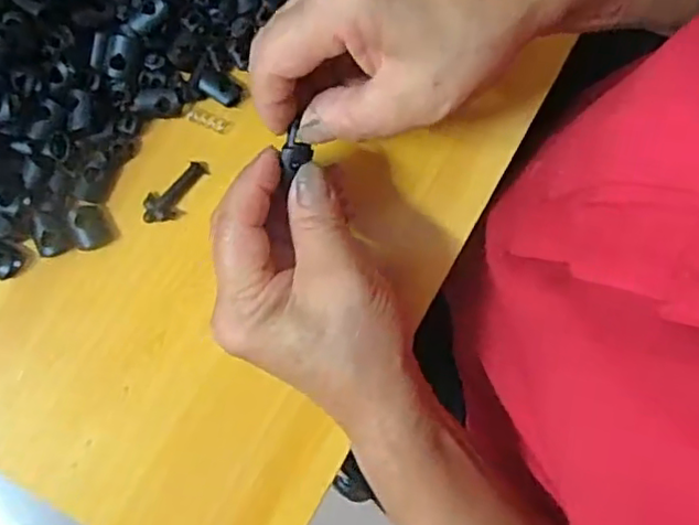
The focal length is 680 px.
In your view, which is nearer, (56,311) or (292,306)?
(292,306)

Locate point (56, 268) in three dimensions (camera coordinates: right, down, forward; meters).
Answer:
(-0.139, 0.002, 0.324)

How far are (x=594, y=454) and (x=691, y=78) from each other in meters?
0.127

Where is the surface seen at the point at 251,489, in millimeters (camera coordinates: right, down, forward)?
(-43, 99, 310)

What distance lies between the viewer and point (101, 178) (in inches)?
12.64

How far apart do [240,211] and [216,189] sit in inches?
2.68

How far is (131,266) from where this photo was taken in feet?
1.064

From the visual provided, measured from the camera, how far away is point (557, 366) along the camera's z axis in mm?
246

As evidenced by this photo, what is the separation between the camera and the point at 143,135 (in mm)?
326

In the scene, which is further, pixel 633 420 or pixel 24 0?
pixel 24 0

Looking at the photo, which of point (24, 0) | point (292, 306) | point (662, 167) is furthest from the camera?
point (24, 0)

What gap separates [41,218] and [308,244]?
135mm

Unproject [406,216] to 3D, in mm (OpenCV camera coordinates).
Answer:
(28, -24, 337)

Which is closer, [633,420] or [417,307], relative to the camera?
[633,420]

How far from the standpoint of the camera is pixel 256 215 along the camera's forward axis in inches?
10.58

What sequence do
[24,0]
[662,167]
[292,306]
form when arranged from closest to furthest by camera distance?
[662,167]
[292,306]
[24,0]

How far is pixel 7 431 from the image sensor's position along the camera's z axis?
0.311 meters

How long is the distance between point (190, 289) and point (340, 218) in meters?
0.090

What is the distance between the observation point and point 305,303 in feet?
0.839

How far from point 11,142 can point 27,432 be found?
132 millimetres

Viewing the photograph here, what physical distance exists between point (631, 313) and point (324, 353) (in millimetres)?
106

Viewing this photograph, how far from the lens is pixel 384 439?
26.8 centimetres

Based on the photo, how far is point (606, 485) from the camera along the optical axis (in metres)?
0.214
